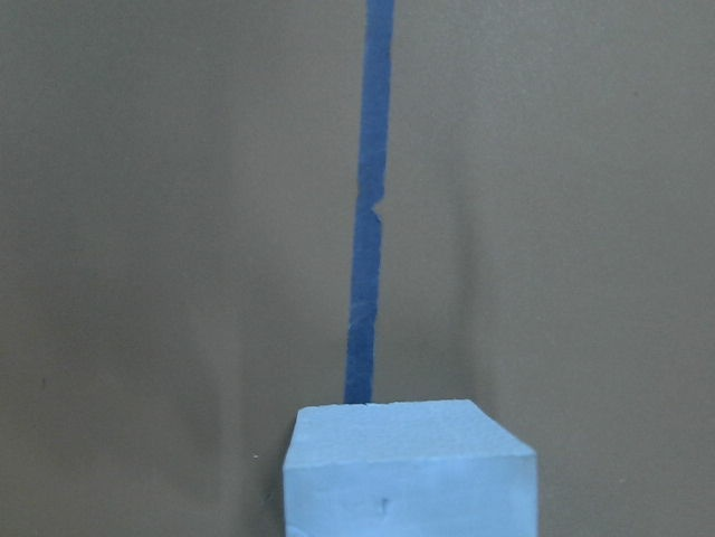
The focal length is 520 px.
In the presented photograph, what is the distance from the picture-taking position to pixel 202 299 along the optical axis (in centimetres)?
17.8

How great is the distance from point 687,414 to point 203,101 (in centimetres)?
20.3

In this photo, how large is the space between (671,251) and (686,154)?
0.116 feet

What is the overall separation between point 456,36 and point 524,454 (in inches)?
5.58

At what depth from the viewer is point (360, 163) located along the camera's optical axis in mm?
182

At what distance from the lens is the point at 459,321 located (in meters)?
0.18

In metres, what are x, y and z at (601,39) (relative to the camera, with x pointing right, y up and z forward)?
(0.088, 0.083, 0.186)

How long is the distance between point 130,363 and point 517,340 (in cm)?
13.4

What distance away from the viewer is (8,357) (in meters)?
0.17

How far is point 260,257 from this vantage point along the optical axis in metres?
0.18

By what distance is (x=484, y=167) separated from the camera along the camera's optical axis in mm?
184

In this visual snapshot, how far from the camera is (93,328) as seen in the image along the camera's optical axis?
177 millimetres

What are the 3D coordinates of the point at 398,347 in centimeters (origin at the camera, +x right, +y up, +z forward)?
(1.4, -2.7, 18.1)

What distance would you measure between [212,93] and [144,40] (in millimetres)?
30

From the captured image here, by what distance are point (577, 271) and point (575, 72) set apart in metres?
0.07

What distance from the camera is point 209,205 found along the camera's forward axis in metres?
0.18

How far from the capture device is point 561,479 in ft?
0.59

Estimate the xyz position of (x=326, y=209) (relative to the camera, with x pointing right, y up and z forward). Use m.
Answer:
(-0.011, 0.021, 0.181)
